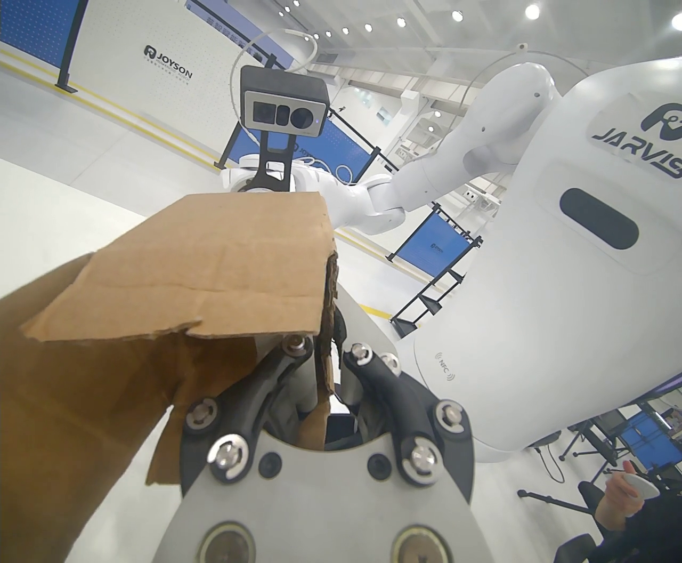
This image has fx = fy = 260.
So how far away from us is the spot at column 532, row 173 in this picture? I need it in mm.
around 244 mm
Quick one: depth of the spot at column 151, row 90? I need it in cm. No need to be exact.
around 214 cm
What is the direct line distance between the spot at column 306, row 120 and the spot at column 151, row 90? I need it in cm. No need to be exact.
around 296 cm
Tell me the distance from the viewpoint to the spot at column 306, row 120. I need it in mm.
around 200 mm
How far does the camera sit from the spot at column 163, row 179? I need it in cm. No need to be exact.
around 194 cm
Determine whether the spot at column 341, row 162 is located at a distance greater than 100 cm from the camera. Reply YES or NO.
YES
